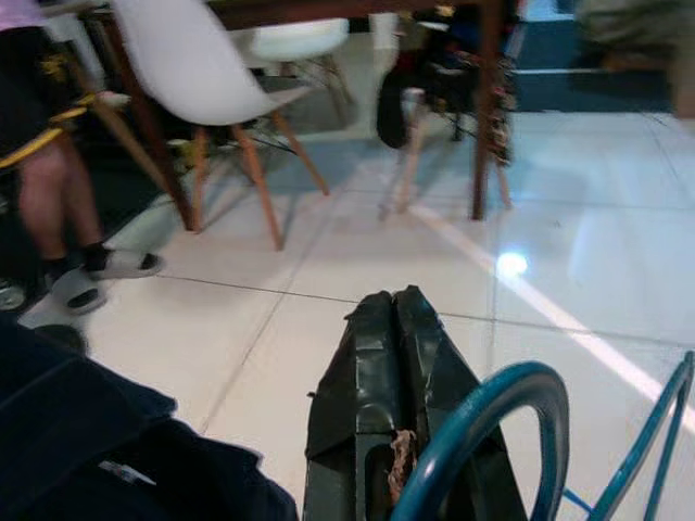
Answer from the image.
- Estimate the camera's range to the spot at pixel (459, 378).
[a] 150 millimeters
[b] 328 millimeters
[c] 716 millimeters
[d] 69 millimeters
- d
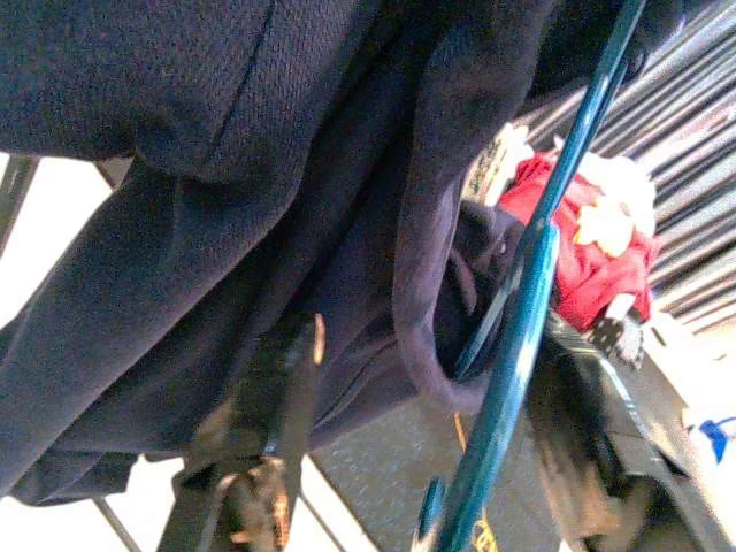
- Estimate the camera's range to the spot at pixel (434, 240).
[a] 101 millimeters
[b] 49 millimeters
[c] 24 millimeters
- a
